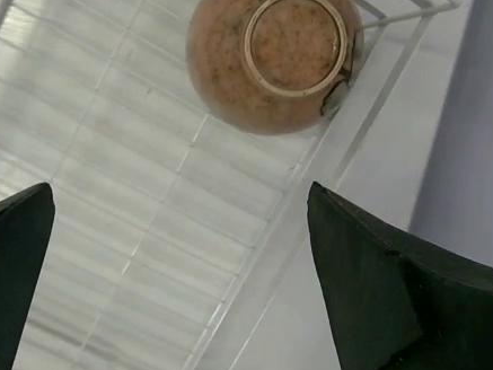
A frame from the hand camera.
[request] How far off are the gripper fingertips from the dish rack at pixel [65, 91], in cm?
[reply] About 25.6 cm.
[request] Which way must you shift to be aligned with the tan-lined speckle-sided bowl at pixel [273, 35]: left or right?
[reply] Right.
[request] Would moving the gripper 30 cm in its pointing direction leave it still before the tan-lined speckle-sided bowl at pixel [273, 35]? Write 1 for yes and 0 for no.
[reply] 0
